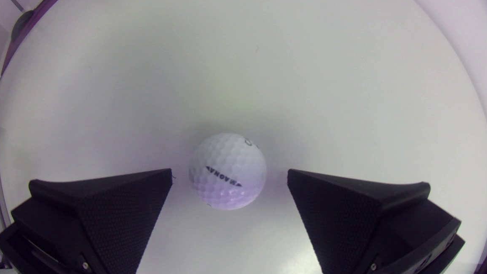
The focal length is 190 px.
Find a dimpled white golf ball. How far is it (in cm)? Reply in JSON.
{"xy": [227, 172], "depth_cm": 9.5}
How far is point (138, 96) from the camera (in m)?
0.15
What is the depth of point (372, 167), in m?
0.12
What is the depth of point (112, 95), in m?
0.15
